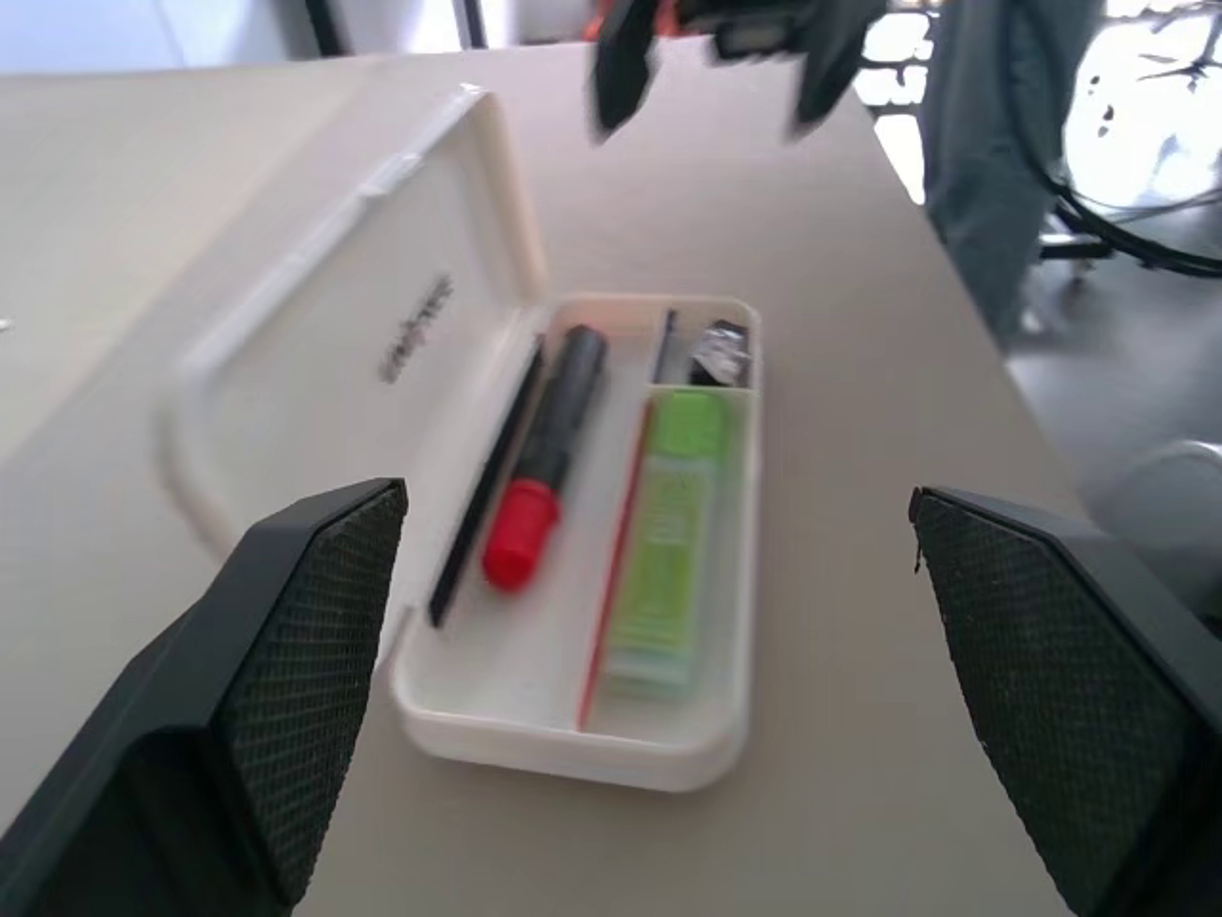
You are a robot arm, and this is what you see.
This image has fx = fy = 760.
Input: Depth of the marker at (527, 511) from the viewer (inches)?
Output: 9 inches
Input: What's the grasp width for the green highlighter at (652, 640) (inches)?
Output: 1 inch
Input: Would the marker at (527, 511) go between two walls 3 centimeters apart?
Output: yes
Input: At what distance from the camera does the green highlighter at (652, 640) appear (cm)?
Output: 19 centimeters
